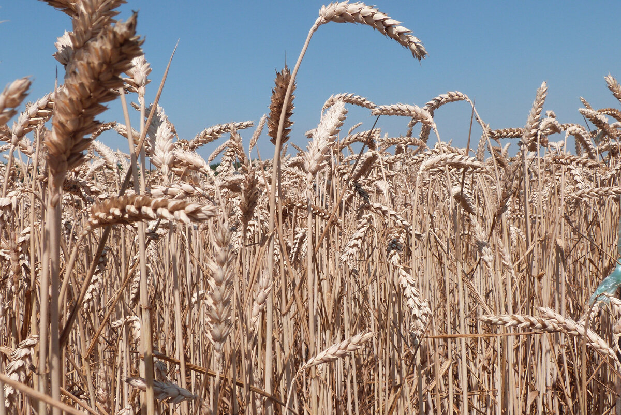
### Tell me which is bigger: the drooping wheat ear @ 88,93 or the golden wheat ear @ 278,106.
I think the drooping wheat ear.

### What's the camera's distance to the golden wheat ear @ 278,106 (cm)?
Estimated at 52.2 cm.

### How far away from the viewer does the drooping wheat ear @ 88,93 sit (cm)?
About 28.0 cm.

